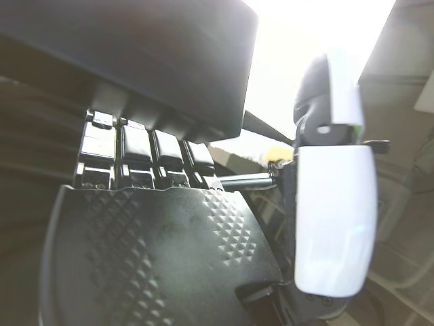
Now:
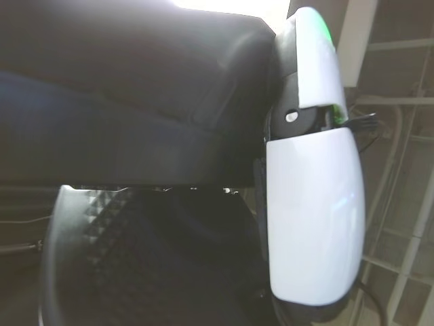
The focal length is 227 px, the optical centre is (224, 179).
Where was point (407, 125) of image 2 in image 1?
out of view
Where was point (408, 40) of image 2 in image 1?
out of view
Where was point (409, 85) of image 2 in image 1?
out of view
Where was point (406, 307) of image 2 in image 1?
out of view
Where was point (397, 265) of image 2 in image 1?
out of view
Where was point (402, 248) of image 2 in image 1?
out of view
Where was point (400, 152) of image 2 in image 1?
out of view
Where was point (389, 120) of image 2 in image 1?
out of view
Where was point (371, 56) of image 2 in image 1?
out of view
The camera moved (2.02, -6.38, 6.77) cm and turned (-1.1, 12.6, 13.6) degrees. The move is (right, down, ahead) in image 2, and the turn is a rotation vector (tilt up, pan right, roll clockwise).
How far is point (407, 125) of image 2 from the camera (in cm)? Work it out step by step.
Same point in image 1: out of view, so can't triangulate
Depth ~ 165.8 cm
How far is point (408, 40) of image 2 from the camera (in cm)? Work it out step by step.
Same point in image 1: out of view, so can't triangulate
Depth ~ 151.3 cm
